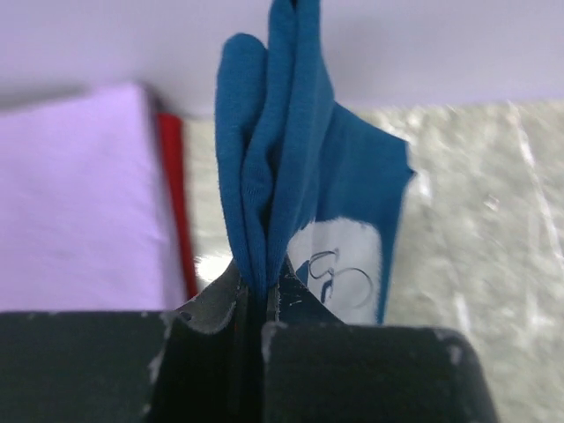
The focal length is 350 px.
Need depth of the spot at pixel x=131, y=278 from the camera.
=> About 24.5 cm.
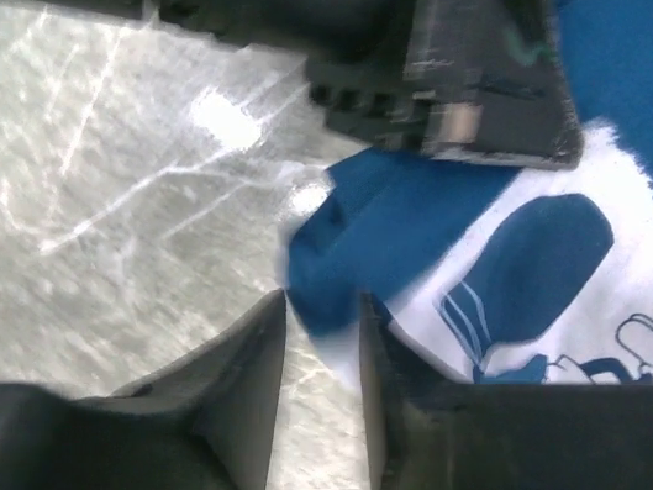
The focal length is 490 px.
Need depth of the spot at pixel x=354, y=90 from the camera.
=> About 14.5 cm.
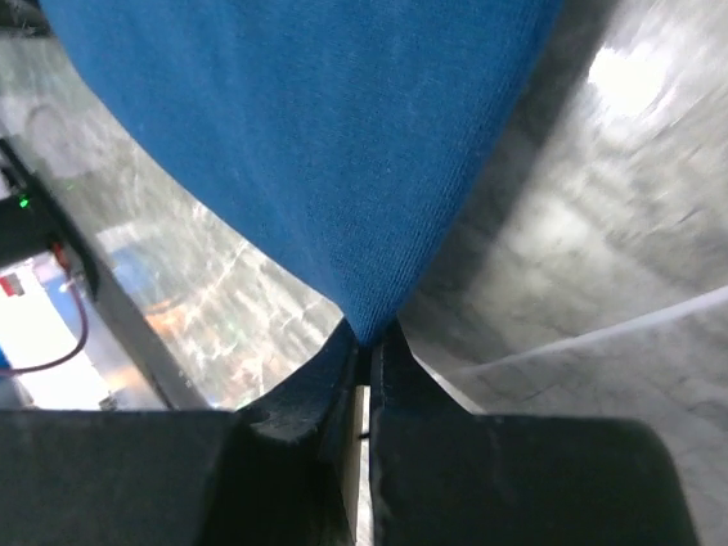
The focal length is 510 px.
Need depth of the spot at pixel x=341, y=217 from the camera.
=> About 12.0 cm.
